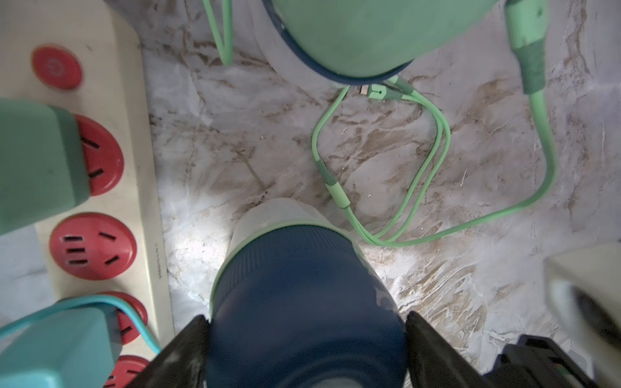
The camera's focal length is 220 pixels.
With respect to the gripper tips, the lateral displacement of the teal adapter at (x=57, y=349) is 10.1 centimetres left.
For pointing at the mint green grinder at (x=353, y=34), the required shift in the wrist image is up.
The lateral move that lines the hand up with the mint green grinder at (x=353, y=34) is 1.4 centimetres right.
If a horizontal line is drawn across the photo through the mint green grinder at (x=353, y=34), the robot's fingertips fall below it.
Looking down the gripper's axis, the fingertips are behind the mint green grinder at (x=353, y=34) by 1.9 centimetres.
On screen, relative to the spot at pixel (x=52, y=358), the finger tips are higher.
